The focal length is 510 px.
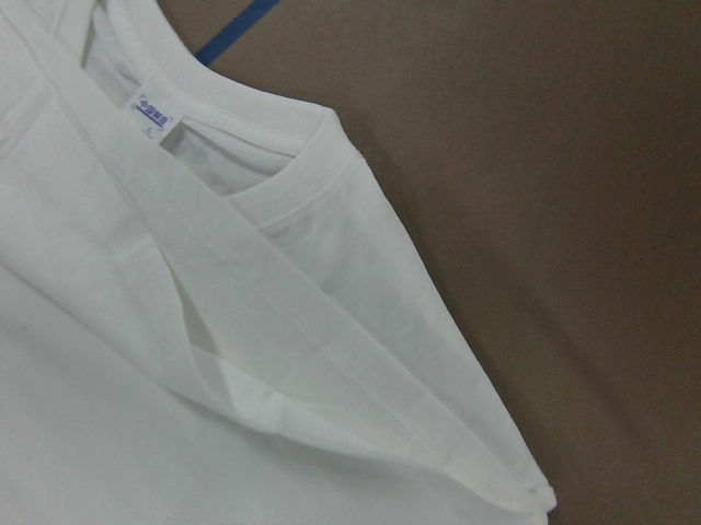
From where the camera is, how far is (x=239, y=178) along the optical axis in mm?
260

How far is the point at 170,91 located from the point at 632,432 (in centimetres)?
28.0

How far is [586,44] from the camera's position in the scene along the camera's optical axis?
23.3 cm

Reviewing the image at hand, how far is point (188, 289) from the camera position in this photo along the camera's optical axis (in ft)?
0.865

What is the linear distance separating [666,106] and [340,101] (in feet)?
0.491

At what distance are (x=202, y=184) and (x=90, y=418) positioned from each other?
14.0cm

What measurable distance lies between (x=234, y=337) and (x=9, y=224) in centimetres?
15.0

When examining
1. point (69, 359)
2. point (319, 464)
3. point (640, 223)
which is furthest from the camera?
point (69, 359)

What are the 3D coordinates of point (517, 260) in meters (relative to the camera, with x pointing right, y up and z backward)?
(0.077, 0.000, -0.236)

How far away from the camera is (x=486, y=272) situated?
238 millimetres

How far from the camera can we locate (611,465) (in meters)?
0.225

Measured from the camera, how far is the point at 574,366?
230mm

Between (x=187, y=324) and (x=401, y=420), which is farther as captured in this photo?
(x=187, y=324)

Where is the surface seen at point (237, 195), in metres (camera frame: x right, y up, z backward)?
(-0.059, 0.034, -0.260)

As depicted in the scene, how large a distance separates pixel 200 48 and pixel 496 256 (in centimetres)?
18.7

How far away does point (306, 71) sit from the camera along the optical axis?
0.257 m

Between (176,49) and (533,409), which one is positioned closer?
(533,409)

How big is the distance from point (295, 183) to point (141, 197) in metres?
0.086

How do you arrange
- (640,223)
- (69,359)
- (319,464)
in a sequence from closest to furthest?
(640,223), (319,464), (69,359)

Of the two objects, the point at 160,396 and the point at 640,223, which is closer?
the point at 640,223

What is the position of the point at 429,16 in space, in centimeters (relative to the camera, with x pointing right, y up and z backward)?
(3.8, 11.8, -24.5)

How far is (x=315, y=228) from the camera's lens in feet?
0.829

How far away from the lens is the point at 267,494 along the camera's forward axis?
0.829 feet
